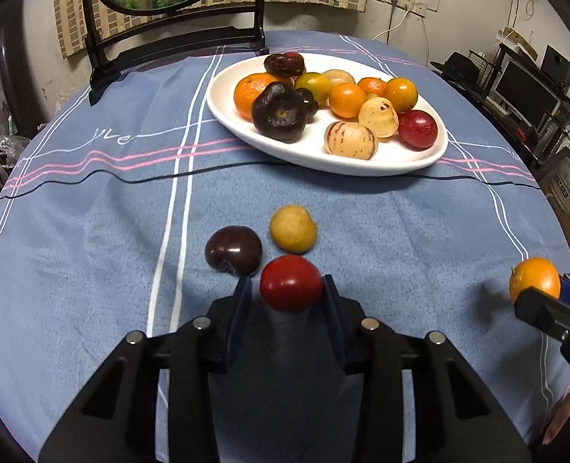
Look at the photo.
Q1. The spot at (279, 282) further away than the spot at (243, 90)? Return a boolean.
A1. false

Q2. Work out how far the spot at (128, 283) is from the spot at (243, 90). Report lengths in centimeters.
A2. 17.4 cm

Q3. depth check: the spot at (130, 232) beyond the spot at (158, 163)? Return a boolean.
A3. false

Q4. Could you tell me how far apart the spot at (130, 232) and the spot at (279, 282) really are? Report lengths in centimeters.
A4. 10.8 cm

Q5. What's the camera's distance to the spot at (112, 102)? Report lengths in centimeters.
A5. 24.2 cm

